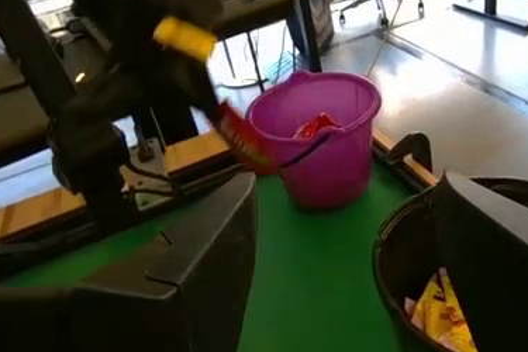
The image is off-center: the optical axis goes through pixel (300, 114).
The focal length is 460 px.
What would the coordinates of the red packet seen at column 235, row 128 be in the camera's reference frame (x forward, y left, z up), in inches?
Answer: [17.9, 2.8, -0.6]
